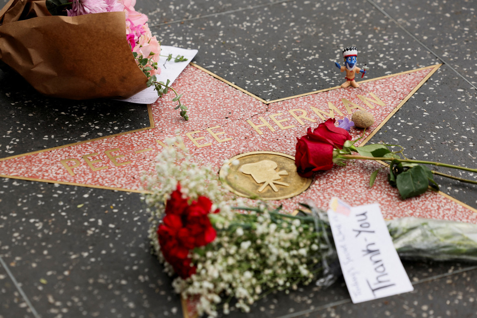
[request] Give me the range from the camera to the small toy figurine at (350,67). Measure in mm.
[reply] 1187
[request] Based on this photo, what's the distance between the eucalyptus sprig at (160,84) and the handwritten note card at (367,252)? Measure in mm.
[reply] 478
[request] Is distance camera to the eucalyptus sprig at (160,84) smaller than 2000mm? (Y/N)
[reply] Y
